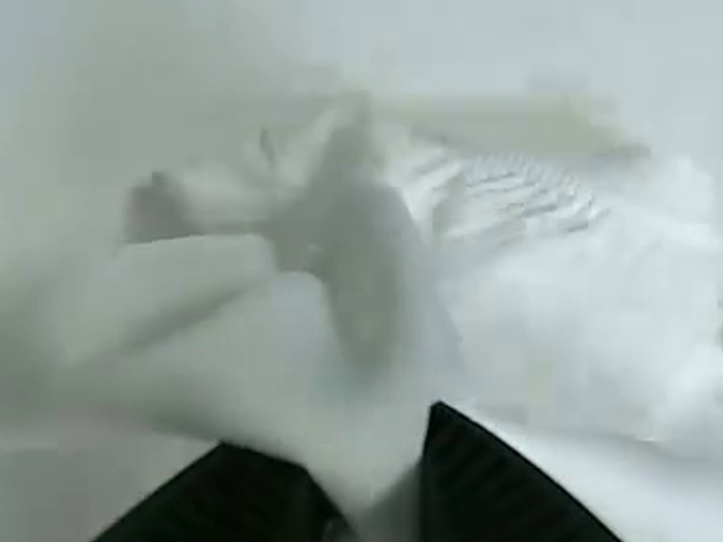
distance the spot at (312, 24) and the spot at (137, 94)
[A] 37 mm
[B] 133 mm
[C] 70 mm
[C] 70 mm
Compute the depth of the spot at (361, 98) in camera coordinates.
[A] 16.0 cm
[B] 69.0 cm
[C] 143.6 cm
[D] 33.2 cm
[D] 33.2 cm
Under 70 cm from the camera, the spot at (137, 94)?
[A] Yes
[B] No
[A] Yes
